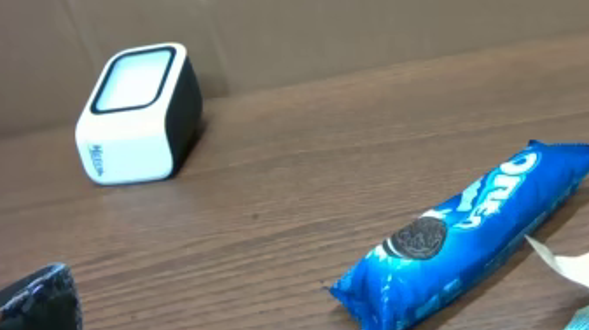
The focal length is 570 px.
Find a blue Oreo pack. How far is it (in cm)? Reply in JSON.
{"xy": [457, 241], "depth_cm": 31.6}
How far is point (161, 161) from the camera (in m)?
0.503
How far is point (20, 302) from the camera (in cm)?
7.9
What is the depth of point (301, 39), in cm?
63.1
